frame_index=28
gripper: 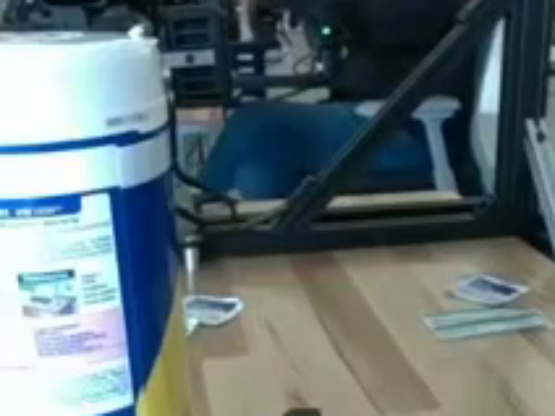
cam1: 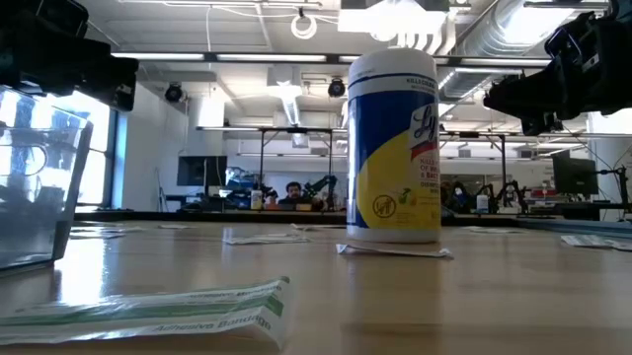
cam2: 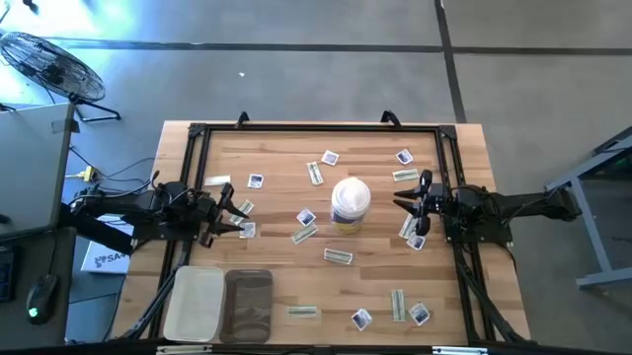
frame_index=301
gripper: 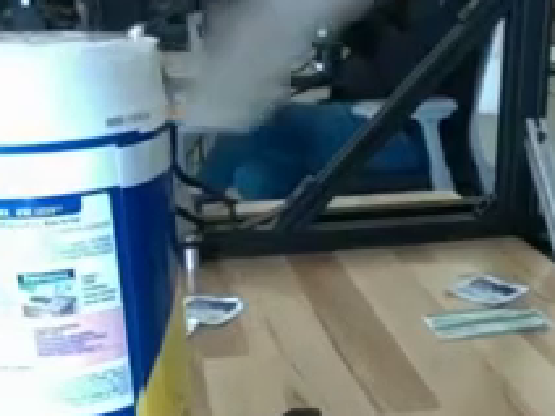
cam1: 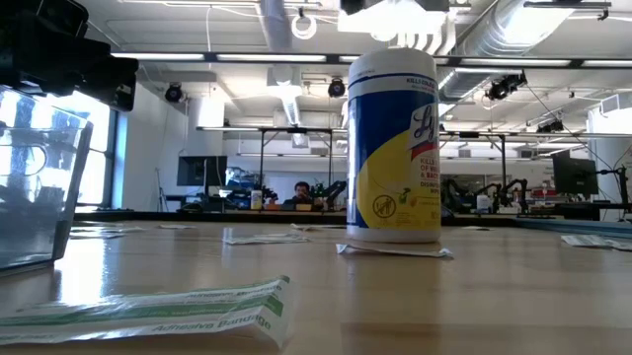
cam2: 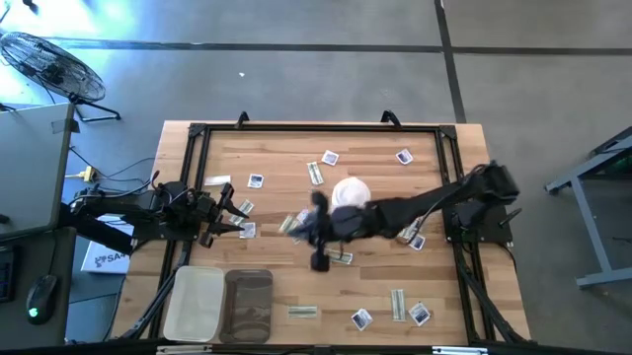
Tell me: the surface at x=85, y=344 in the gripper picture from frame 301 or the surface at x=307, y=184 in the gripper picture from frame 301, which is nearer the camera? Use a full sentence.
The nearer to the camera, of the surface at x=85, y=344 in the gripper picture from frame 301 and the surface at x=307, y=184 in the gripper picture from frame 301, is the surface at x=85, y=344 in the gripper picture from frame 301.
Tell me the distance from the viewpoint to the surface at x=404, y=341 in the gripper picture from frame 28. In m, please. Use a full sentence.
The estimated depth of the surface at x=404, y=341 in the gripper picture from frame 28 from the camera is 0.602 meters.
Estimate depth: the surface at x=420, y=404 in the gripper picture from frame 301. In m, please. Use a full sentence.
Along the camera's viewing axis, the surface at x=420, y=404 in the gripper picture from frame 301 is 0.509 meters out.
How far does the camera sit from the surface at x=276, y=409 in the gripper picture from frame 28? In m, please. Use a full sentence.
The surface at x=276, y=409 in the gripper picture from frame 28 is at a depth of 0.515 meters.
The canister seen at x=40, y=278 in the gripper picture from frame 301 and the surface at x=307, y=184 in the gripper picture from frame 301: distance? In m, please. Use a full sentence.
The distance of the canister seen at x=40, y=278 in the gripper picture from frame 301 from the surface at x=307, y=184 in the gripper picture from frame 301 is about 0.494 meters.
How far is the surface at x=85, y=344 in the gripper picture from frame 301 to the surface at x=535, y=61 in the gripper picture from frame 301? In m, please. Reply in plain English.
Straight-line distance, the surface at x=85, y=344 in the gripper picture from frame 301 to the surface at x=535, y=61 in the gripper picture from frame 301: 0.570 meters.
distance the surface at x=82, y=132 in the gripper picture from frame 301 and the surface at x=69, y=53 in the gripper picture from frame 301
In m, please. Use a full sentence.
Taking depth into account, the surface at x=82, y=132 in the gripper picture from frame 301 and the surface at x=69, y=53 in the gripper picture from frame 301 are 0.028 meters apart.
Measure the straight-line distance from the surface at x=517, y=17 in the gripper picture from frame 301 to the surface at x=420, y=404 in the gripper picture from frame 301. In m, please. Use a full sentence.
In the real scene, the surface at x=517, y=17 in the gripper picture from frame 301 and the surface at x=420, y=404 in the gripper picture from frame 301 are separated by 0.421 meters, point to point.
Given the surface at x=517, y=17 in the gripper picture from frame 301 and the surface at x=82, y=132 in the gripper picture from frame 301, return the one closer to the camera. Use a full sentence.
Measured from the camera, the closer of the surface at x=517, y=17 in the gripper picture from frame 301 and the surface at x=82, y=132 in the gripper picture from frame 301 is the surface at x=82, y=132 in the gripper picture from frame 301.
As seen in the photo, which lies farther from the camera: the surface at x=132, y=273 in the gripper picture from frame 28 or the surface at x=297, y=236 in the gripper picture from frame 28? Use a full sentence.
Of the surface at x=132, y=273 in the gripper picture from frame 28 and the surface at x=297, y=236 in the gripper picture from frame 28, the camera is farther from the surface at x=297, y=236 in the gripper picture from frame 28.
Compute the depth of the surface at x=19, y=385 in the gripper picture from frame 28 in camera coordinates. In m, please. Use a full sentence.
Relative to the camera, the surface at x=19, y=385 in the gripper picture from frame 28 sits at a depth of 0.358 meters.
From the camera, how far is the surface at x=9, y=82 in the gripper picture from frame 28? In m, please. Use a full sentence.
The range from the camera to the surface at x=9, y=82 in the gripper picture from frame 28 is 0.315 meters.
